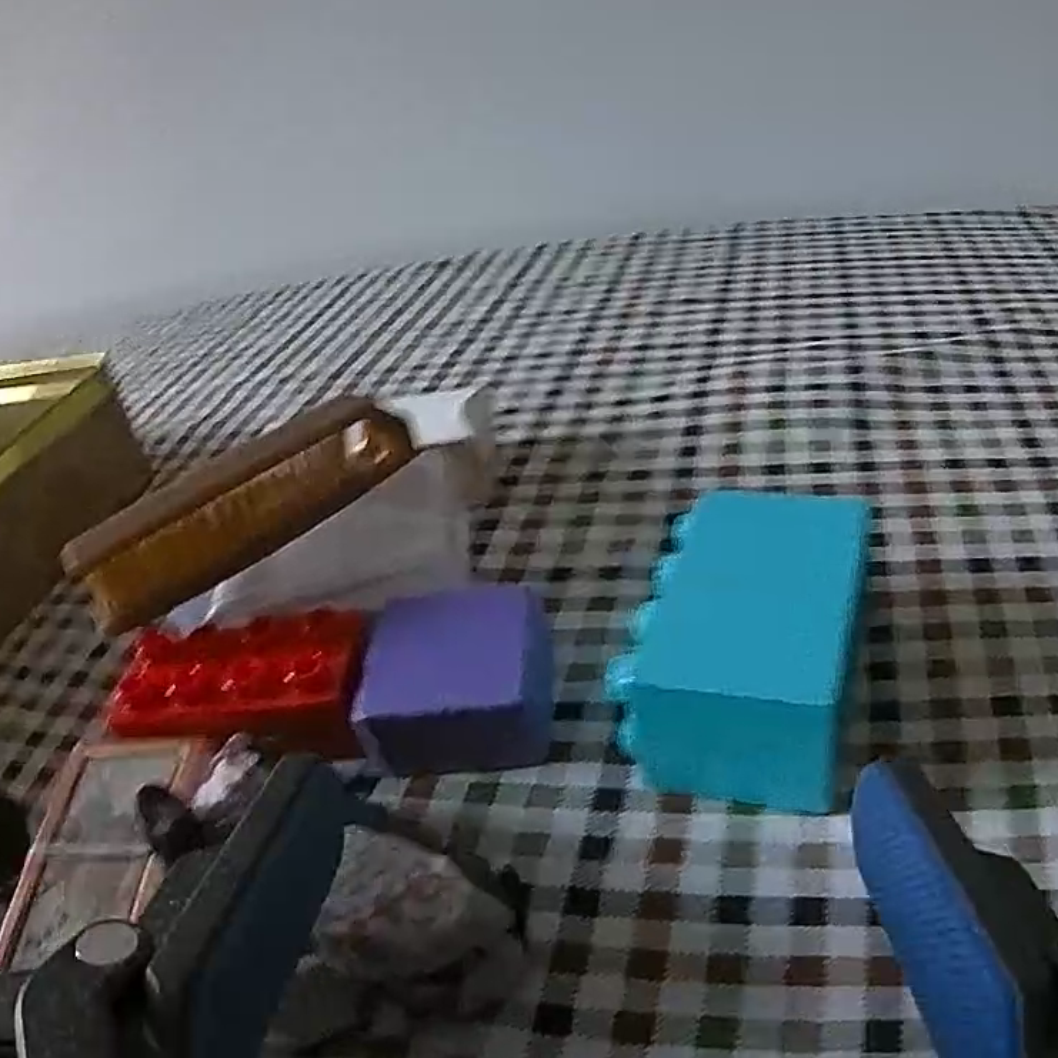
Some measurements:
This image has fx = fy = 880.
the turquoise plastic brick measured width - 4.0 cm
